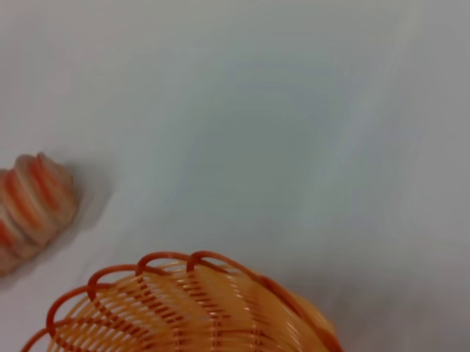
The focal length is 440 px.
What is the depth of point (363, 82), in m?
0.283
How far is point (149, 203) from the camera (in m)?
0.299
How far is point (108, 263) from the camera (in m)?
0.290
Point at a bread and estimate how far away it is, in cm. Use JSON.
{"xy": [34, 202], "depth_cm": 29.1}
